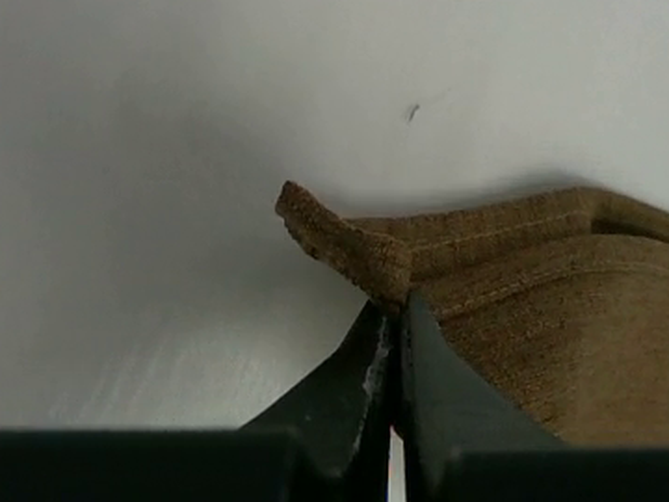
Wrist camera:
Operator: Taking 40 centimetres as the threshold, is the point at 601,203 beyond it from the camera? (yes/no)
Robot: no
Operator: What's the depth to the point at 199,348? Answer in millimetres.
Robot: 151 millimetres
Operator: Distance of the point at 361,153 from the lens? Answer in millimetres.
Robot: 163 millimetres
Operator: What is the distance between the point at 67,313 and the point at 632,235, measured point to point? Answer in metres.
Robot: 0.166 metres
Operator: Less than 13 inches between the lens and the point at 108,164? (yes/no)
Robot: yes
